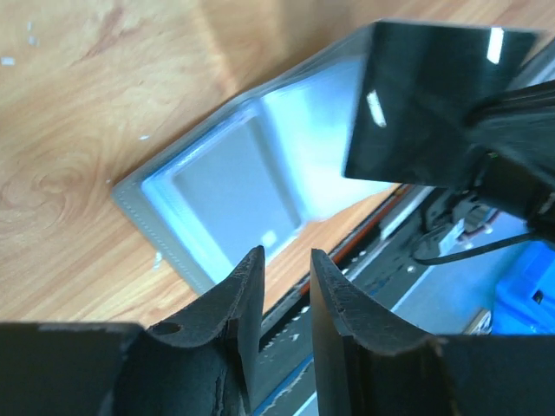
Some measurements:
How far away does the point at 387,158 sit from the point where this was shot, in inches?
6.5 inches

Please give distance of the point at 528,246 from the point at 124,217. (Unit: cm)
71.2 centimetres

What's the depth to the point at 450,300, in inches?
20.7 inches

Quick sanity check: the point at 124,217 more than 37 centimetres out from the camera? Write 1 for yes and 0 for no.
0

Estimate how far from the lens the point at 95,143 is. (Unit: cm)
16.0 centimetres

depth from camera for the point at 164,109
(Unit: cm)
17.1 centimetres

